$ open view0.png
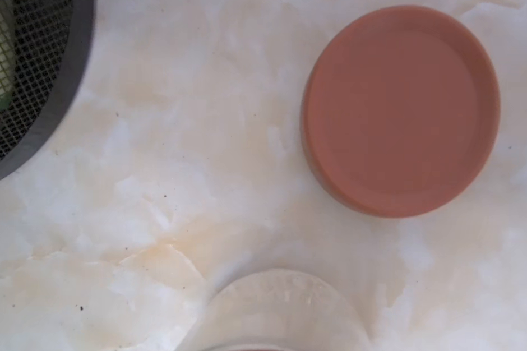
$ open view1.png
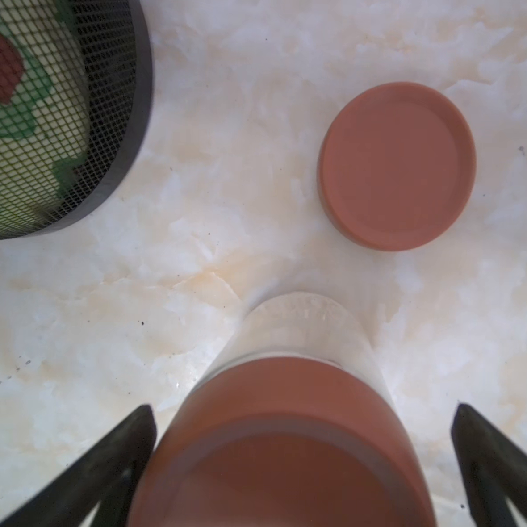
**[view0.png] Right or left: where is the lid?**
right

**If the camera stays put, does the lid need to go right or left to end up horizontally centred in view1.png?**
left

